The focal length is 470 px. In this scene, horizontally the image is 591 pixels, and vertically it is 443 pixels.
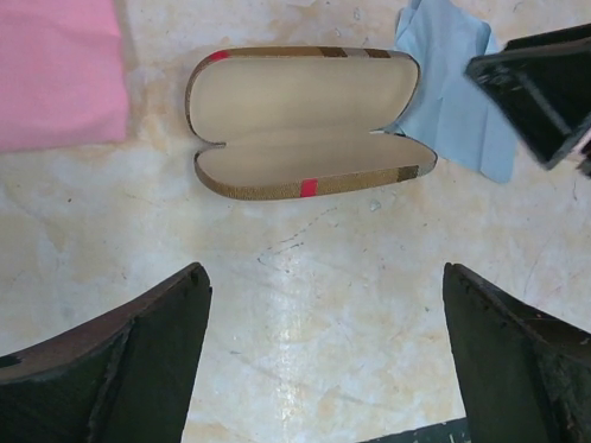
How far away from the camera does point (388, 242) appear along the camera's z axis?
1.115 ft

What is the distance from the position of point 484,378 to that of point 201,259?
20.5cm

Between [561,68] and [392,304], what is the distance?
190mm

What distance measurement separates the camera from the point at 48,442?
2.63 inches

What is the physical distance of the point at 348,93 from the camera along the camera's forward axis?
309 millimetres

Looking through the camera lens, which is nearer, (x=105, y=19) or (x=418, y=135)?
(x=105, y=19)

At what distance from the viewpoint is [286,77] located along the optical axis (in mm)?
278

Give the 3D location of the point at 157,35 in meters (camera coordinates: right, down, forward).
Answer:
(-0.084, -0.114, 0.286)

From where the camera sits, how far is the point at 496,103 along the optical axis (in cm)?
25.8

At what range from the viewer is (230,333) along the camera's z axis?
0.287 m

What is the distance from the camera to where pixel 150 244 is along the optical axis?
10.76 inches

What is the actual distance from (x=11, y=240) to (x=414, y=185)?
26.5cm

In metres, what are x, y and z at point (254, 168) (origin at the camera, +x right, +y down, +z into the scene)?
(-0.023, -0.031, 0.270)

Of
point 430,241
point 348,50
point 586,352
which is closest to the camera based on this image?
point 586,352

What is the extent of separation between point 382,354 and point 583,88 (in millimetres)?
212

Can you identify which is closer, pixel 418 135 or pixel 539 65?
pixel 539 65

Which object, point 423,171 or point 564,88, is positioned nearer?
point 564,88

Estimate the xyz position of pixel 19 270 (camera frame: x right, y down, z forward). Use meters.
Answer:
(-0.142, 0.025, 0.247)

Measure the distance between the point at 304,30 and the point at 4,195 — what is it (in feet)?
0.704

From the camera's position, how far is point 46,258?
252mm

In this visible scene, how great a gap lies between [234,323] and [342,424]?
0.104m

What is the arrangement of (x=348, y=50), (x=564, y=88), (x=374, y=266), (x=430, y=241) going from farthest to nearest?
1. (x=430, y=241)
2. (x=374, y=266)
3. (x=348, y=50)
4. (x=564, y=88)

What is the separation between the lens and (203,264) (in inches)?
11.21
